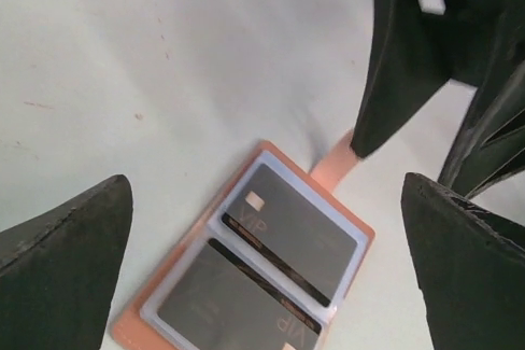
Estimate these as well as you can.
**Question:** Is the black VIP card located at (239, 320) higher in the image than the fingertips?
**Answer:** no

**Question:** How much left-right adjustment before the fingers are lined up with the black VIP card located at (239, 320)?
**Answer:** left by 16 millimeters

